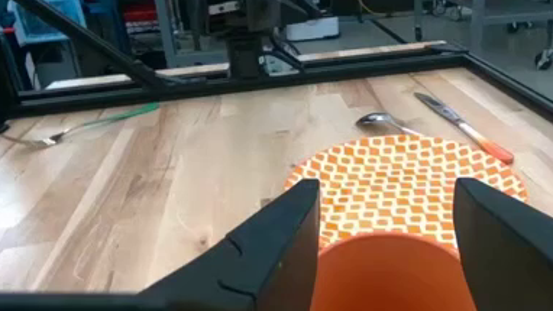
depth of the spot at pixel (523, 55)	3.30m
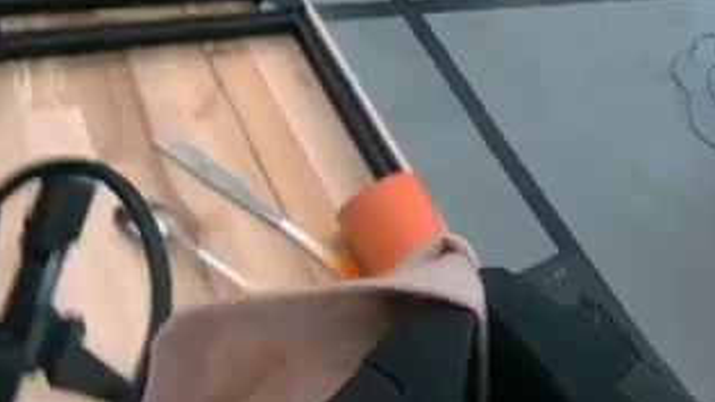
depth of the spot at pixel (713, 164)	2.26m
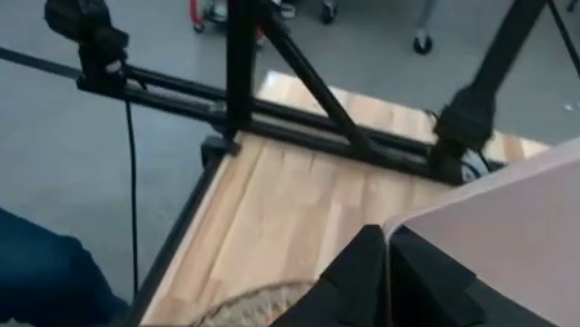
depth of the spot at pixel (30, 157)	1.59m
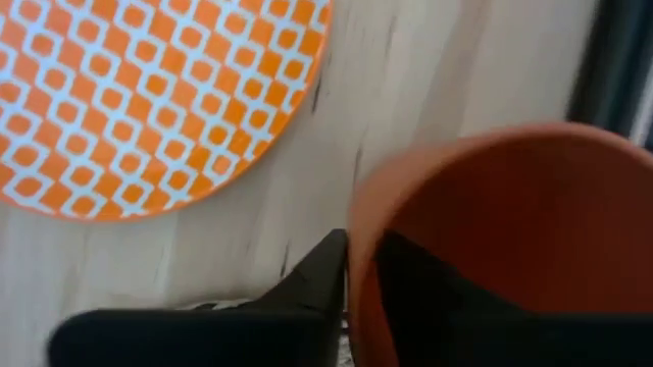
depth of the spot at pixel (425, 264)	0.08m
